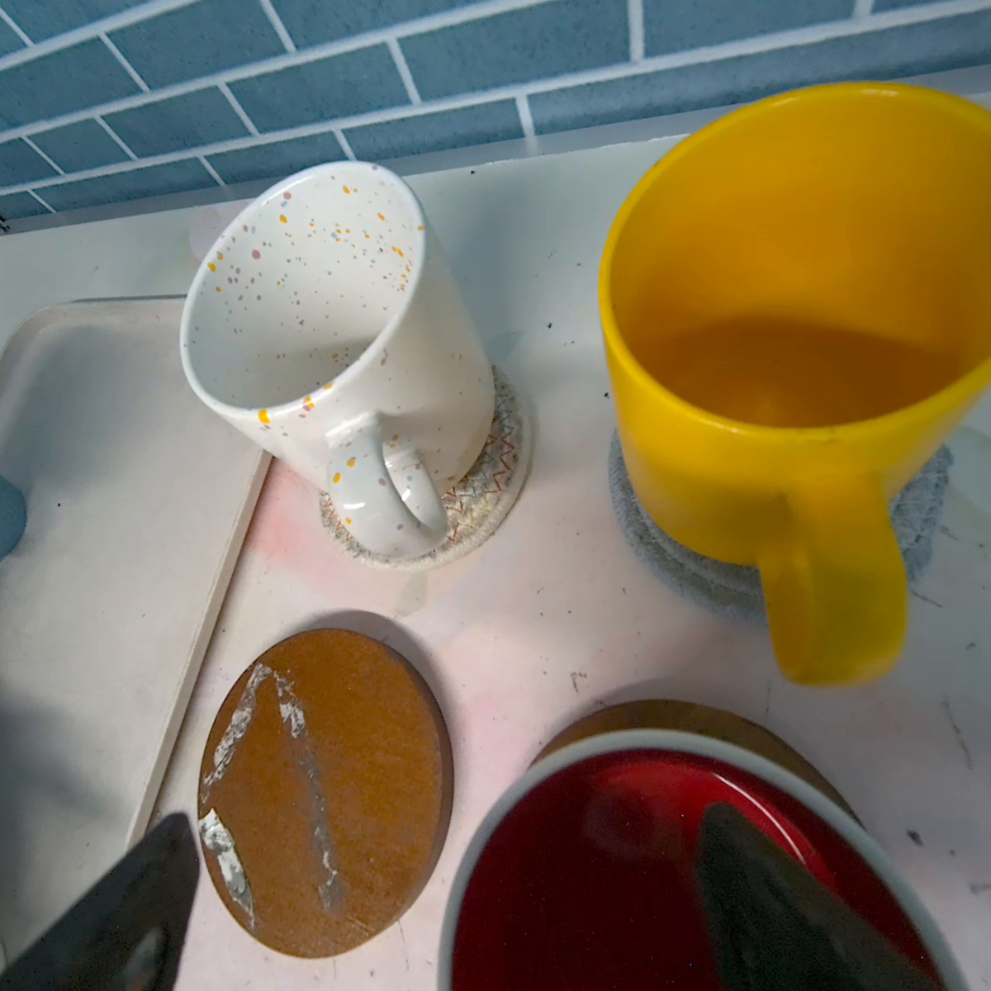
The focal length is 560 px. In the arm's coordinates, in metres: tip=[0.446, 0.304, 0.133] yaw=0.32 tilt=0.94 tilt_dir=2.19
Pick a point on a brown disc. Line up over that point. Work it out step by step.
Brown disc: pixel (704, 716)
Going straight down, the gripper lands at: (475, 828)
Error right in the picture ≈ 0.050 m
Error up in the picture ≈ 0.026 m
Picture right, in the arm's axes = (cos(yaw), sin(yaw)) = (cos(0.32), sin(0.32)) = (0.949, 0.315)
Picture up, in the arm's axes = (-sin(yaw), cos(yaw)) = (-0.315, 0.949)
Move = error right × picture right + error up × picture up = 0.050 × (0.949, 0.315) + 0.026 × (-0.315, 0.949) = (0.039, 0.040) m
New position = tip + move = (0.446, 0.304) + (0.039, 0.040) = (0.485, 0.344) m
Length of the move = √(0.039² + 0.040²) = 0.056 m
Lined up before the move (within 0.02 m)? 0.056 ≥ 0.02, so no
